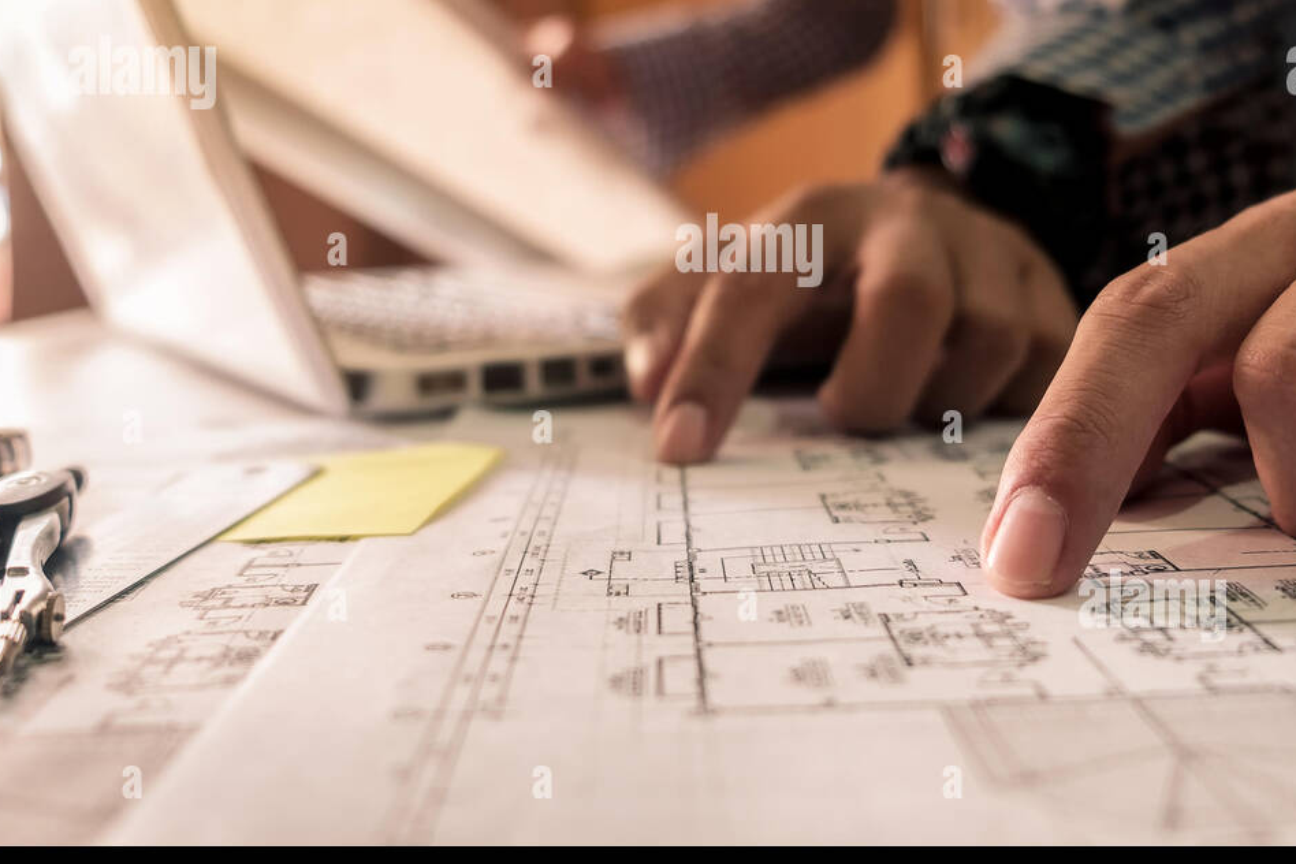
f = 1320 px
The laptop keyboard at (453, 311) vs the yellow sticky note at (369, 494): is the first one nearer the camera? no
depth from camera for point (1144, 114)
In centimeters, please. Depth: 42.9 cm.
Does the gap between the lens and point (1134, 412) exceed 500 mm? no
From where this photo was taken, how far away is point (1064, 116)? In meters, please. 0.420 m or so.
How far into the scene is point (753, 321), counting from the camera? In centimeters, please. Roughly 36.8 cm from the viewpoint.
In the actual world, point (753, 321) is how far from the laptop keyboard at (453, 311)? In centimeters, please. Roughly 19.3 cm in a straight line.
